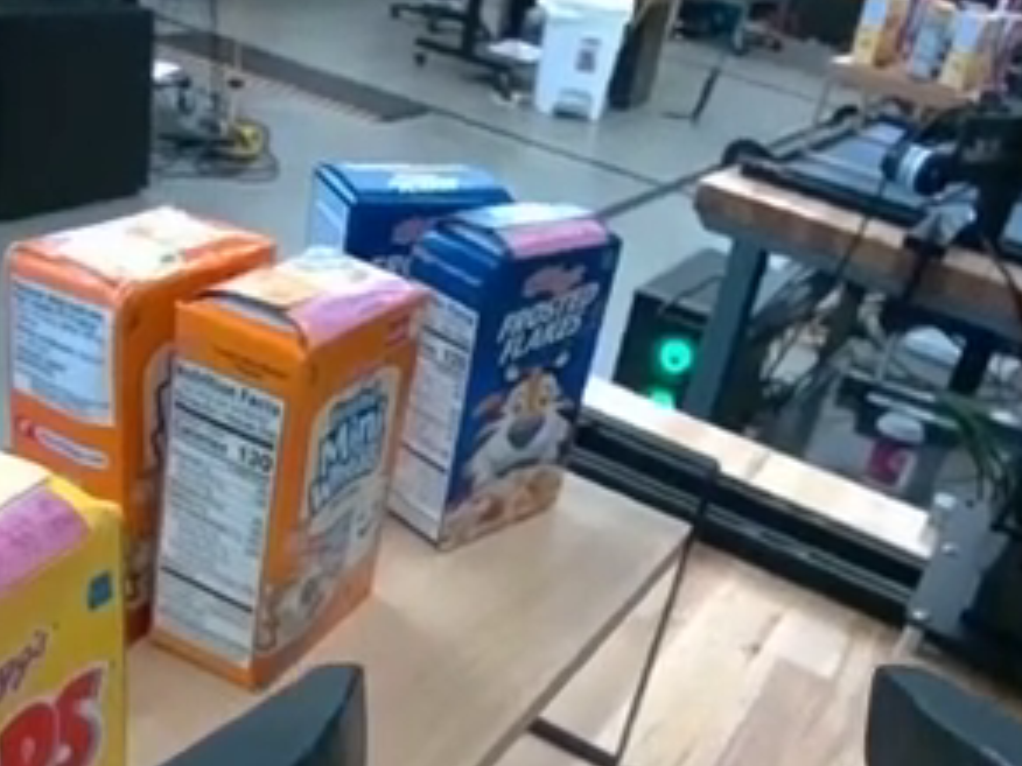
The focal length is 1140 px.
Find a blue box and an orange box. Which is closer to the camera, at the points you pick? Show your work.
Blue box: pixel (516, 257), depth ≈ 39.2 cm
Orange box: pixel (299, 341), depth ≈ 29.8 cm
Compare the depths: 29.8 < 39.2
Answer: orange box
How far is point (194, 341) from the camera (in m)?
0.31
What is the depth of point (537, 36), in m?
5.98
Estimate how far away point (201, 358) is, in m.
0.31
